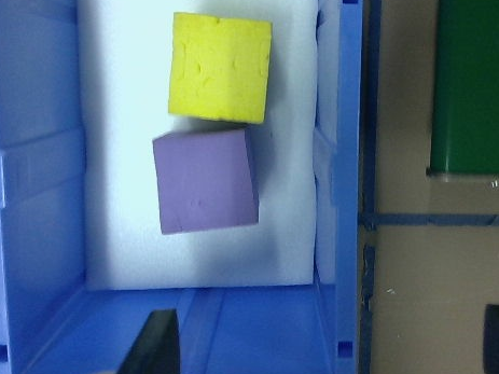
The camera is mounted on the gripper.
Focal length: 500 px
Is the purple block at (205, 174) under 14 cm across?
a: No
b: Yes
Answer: b: Yes
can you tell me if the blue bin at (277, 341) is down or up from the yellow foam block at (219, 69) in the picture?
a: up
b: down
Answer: b: down
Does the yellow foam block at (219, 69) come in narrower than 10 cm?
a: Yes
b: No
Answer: a: Yes
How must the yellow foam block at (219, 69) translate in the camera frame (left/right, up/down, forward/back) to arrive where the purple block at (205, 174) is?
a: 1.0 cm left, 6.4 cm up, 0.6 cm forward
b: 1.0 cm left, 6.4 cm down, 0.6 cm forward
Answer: b: 1.0 cm left, 6.4 cm down, 0.6 cm forward
